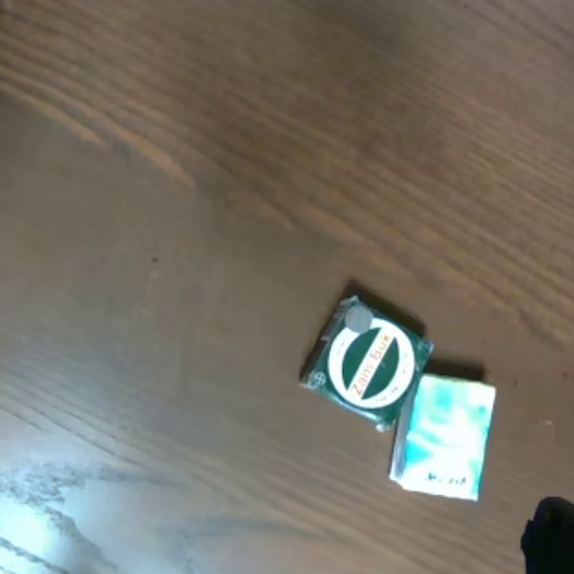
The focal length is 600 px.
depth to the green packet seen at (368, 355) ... 37.7 centimetres
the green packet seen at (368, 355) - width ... 6.6 centimetres
